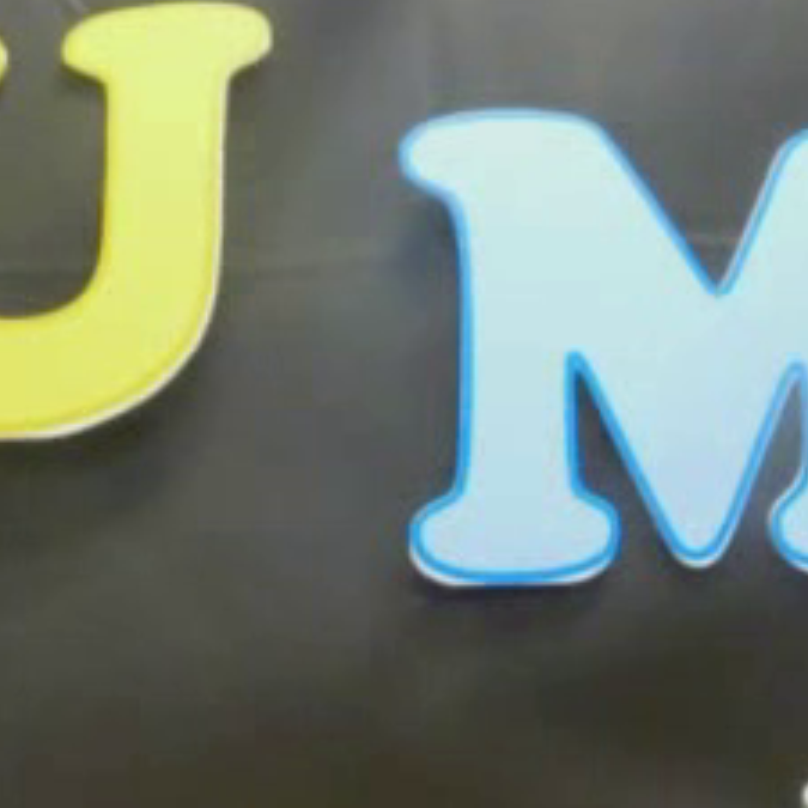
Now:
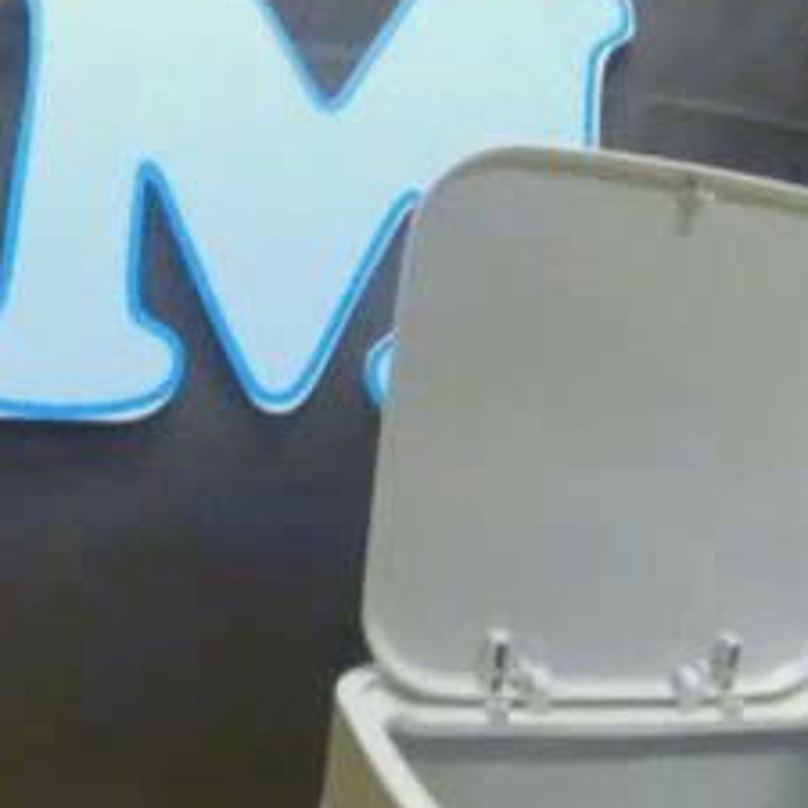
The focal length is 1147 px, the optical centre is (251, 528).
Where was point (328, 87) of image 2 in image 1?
[715, 272]
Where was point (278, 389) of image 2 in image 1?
[698, 547]
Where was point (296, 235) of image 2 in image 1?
[705, 411]
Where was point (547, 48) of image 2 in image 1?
out of view
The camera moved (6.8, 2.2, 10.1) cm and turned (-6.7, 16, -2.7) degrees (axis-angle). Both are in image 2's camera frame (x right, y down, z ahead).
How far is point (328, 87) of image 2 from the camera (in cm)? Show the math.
Match in image 1: (715, 272)
Lens distortion: too large to triangulate
Depth ≈ 61.0 cm
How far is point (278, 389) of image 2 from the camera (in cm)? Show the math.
Match in image 1: (698, 547)
Lens distortion: too large to triangulate
Depth ≈ 62.3 cm
